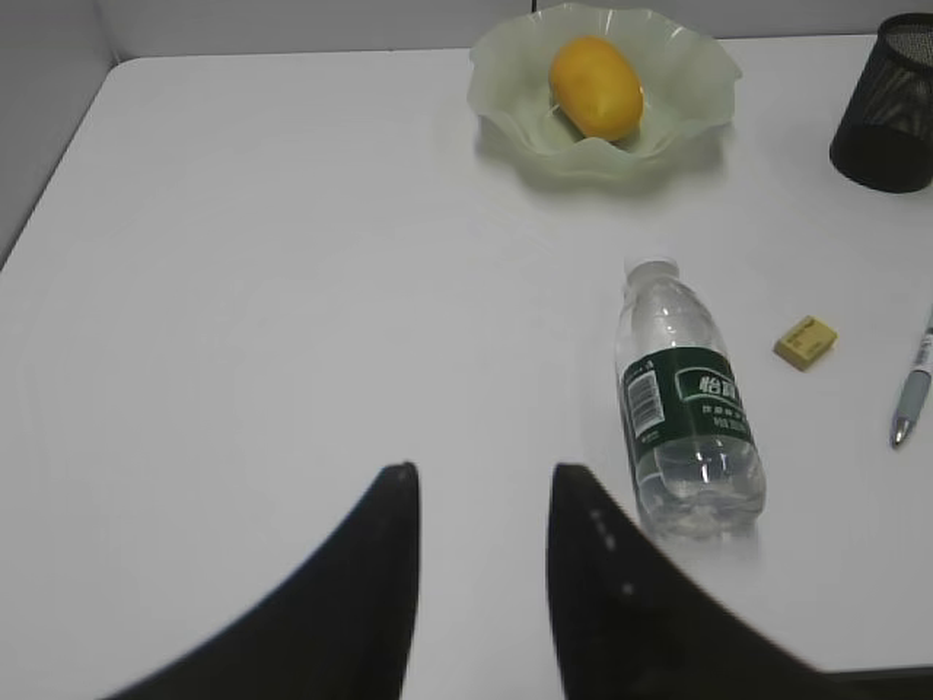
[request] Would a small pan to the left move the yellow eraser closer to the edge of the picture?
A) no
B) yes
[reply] B) yes
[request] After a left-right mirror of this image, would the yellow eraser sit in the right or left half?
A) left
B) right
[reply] A) left
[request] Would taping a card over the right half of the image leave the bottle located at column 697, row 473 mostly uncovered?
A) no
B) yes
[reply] A) no
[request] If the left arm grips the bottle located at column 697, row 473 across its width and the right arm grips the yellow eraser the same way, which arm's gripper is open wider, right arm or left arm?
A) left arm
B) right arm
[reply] A) left arm
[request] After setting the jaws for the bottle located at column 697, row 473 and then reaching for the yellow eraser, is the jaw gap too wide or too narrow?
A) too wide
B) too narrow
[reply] A) too wide
